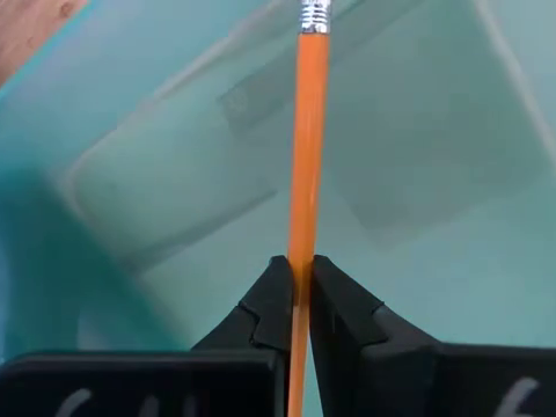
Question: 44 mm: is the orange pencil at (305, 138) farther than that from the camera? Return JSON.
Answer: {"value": true}

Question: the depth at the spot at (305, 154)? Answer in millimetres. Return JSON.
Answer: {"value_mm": 94}

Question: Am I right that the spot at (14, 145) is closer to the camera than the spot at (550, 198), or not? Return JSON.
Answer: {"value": true}

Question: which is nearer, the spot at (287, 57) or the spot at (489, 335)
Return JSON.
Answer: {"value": "spot at (287, 57)"}

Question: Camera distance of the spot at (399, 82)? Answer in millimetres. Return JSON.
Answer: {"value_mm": 137}

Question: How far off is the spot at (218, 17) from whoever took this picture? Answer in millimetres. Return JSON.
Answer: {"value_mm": 135}

